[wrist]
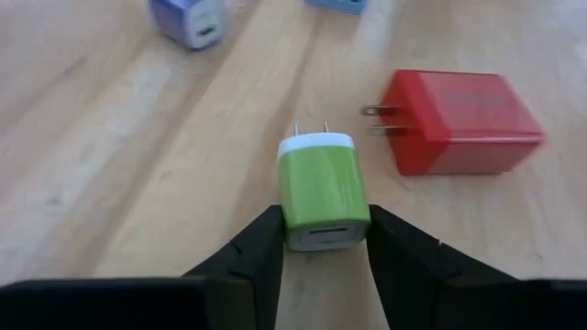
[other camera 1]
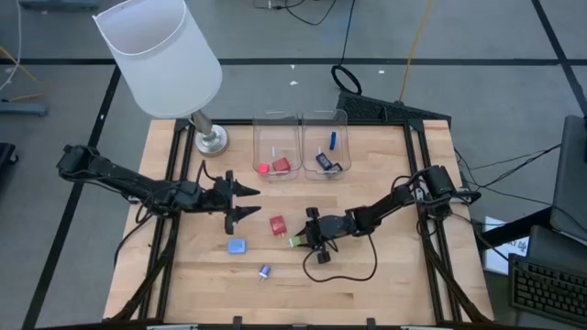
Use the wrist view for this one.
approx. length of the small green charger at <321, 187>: 4.0 centimetres
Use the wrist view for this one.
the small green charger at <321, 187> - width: 2.7 centimetres
